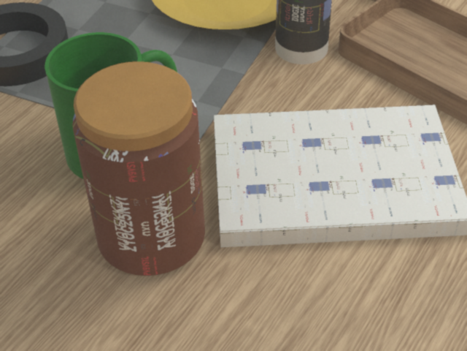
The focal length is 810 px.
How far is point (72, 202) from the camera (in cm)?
69.7
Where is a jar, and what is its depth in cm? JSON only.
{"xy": [141, 166], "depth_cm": 54.7}
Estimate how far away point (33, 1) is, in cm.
91.2
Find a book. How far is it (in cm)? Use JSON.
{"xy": [336, 176], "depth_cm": 68.7}
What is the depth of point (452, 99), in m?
0.76
